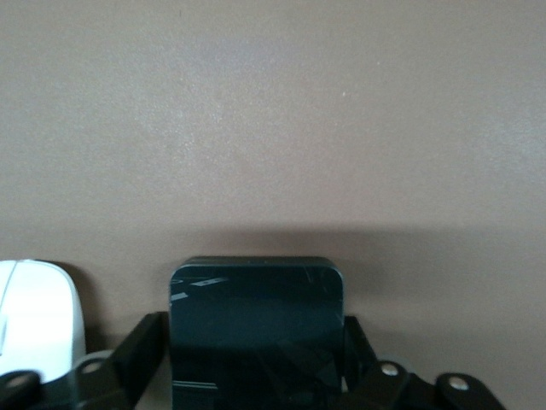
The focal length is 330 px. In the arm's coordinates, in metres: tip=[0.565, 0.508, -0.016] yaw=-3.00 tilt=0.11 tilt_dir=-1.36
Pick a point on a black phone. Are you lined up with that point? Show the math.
Black phone: at (257, 300)
Going straight down, the gripper lands at: (253, 326)
Offset right in the picture: about 0.004 m
Offset up in the picture: about 0.022 m
Picture right, in the arm's axes = (cos(yaw), sin(yaw)) = (cos(-3.00), sin(-3.00)) = (-0.990, -0.141)
Picture up, in the arm's axes = (-sin(yaw), cos(yaw)) = (0.141, -0.990)
Move = offset right * picture right + offset up * picture up = 0.004 * (-0.990, -0.141) + 0.022 * (0.141, -0.990) = (-0.001, -0.022) m
Goal = tip + move = (0.565, 0.508) + (-0.001, -0.022) = (0.564, 0.486) m
Length of the move = sqrt((-0.001)^2 + (-0.022)^2) = 0.022 m
Lined up (within 0.02 m)? 0.022 >= 0.02, so no
